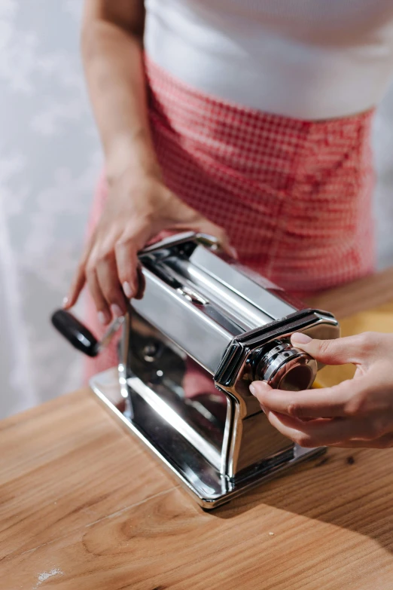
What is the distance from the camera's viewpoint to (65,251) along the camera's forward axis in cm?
166

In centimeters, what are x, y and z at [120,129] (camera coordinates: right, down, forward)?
(-11, -24, 92)

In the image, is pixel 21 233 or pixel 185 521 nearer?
pixel 185 521

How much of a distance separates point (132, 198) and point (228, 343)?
311 mm

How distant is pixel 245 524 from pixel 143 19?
32.7 inches

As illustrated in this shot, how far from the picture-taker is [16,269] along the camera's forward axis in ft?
5.23

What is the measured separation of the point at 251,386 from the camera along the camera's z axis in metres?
0.56

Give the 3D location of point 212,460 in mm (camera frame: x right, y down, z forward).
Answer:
(17, 174, 670)

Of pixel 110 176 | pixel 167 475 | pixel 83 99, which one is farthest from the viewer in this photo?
pixel 83 99

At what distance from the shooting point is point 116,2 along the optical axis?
1.02 meters

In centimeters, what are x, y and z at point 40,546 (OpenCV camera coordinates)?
(-14, 23, 57)

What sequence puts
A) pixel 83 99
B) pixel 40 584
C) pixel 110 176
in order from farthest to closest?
pixel 83 99 → pixel 110 176 → pixel 40 584

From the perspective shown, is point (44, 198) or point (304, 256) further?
point (44, 198)

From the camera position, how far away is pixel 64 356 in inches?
72.4

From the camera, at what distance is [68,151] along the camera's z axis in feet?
5.04

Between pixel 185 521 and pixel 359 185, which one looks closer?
pixel 185 521

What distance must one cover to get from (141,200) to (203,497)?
375 mm

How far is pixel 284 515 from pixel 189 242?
319 millimetres

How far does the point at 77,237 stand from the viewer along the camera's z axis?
1673 mm

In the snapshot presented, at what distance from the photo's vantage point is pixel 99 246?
777 millimetres

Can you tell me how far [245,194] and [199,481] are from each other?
18.0 inches

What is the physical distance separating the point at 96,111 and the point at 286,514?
0.66 metres

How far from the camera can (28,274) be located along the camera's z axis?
163cm
